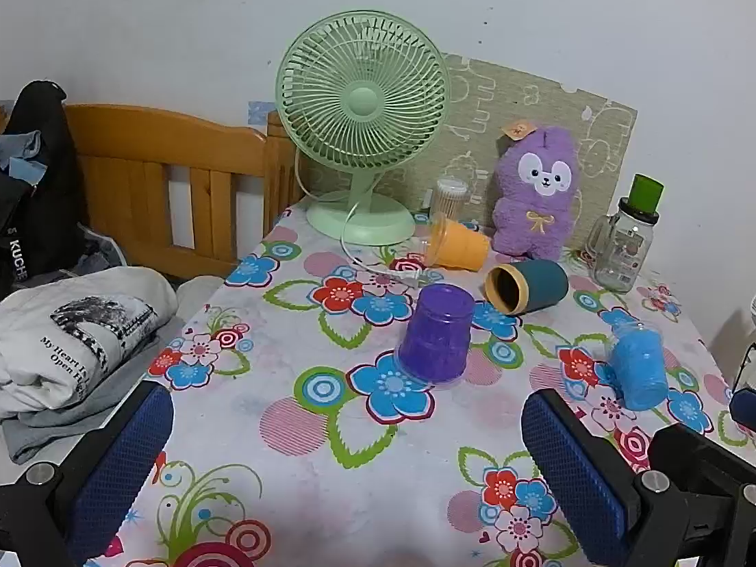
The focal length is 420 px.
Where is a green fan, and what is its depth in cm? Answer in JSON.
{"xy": [362, 120], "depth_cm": 48.1}
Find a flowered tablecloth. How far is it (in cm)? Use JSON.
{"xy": [312, 458], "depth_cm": 30.1}
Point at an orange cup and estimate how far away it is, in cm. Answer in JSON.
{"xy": [455, 243], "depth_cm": 54.2}
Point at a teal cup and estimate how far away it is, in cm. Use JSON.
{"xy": [527, 287], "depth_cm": 46.6}
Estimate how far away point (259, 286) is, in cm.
49.0
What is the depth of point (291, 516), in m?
0.26
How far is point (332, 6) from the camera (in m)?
0.61
